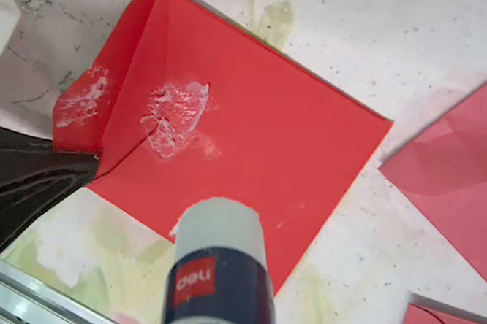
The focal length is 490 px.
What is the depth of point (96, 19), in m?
0.234
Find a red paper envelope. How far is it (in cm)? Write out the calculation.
Pixel: (203, 117)
Endpoints: (93, 65), (331, 213)
Size in the image = sqrt((331 - 93)^2 + (213 - 65)^2) = 280 px
Actual size: about 12.0 cm
Distance = focal length * actual size / size in the image = 490 * 12.0 / 280 = 21.0 cm
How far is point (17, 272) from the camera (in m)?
0.322
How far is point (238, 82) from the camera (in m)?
0.214
